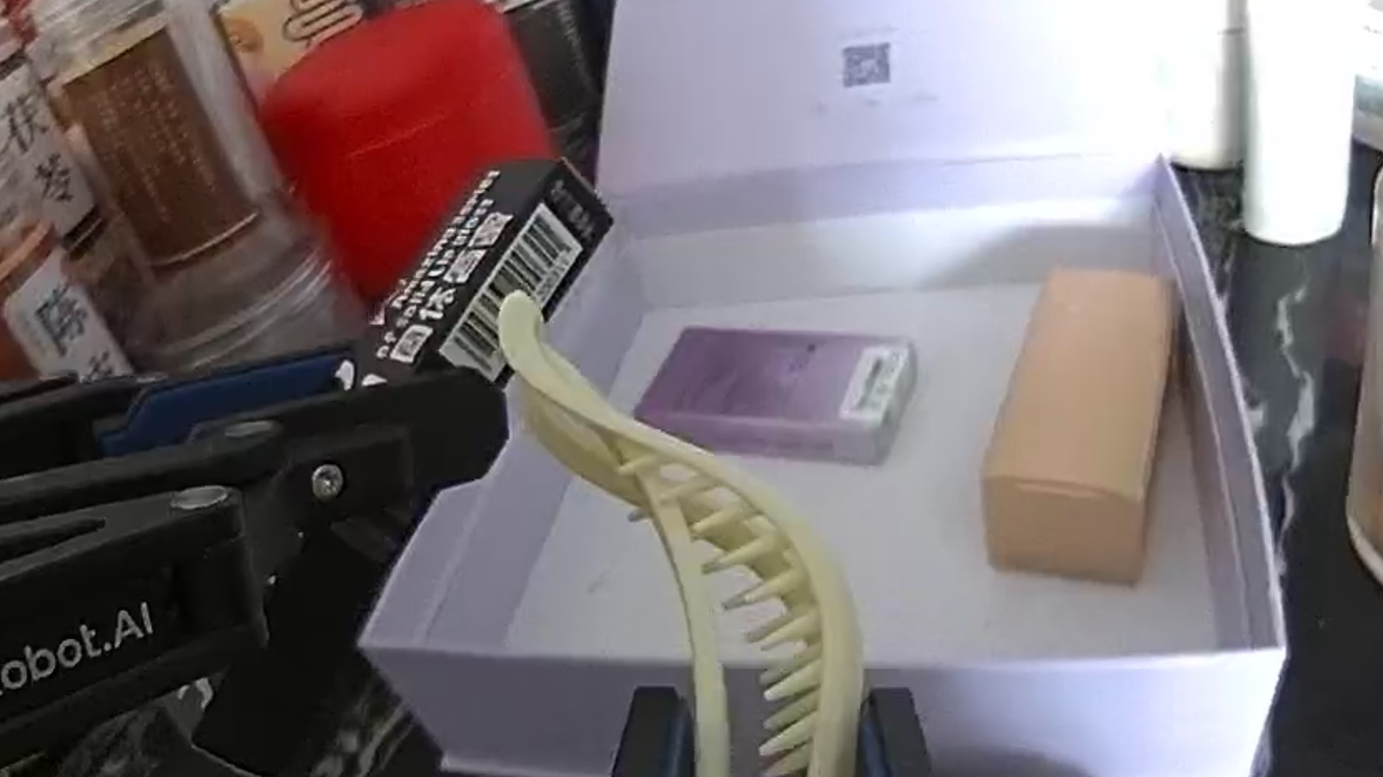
Taking the purple box at (x=779, y=395) as the reference, is the gift box at (x=1100, y=724) closer or farther from the camera's point of view?

Closer

Should the gift box at (x=1100, y=724) be slid right or left to be centred horizontally, assuming the camera doesn't move?

Left

Compared with 0.09 m, is the tan box at (x=1087, y=445) wider?

No

In the photo, is the tan box at (x=1087, y=445) right or left of the purple box at (x=779, y=395)?

Right

When the gift box at (x=1100, y=724) is moved to the tan box at (x=1087, y=445), is the motion up or down in the image?

Up

To land on the gift box at (x=1100, y=724), should the purple box at (x=779, y=395) move up or down on screen?

Down

